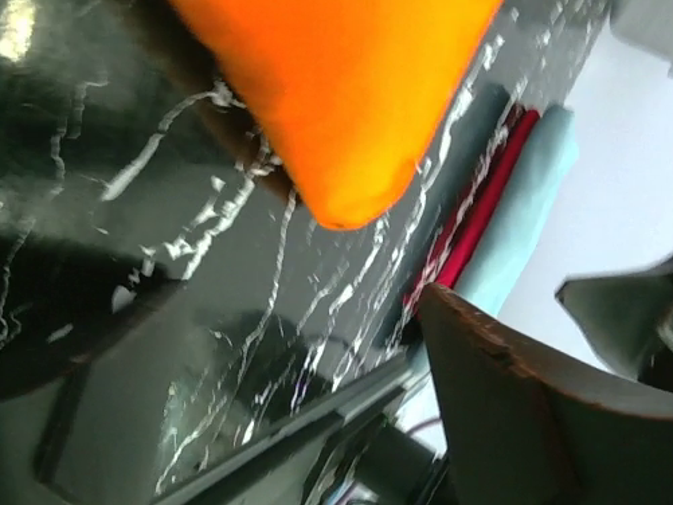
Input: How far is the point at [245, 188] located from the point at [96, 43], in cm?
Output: 6.8 cm
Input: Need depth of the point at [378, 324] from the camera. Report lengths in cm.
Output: 37.0 cm
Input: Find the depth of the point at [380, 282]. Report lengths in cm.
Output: 32.8 cm
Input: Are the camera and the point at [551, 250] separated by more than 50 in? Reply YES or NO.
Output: NO
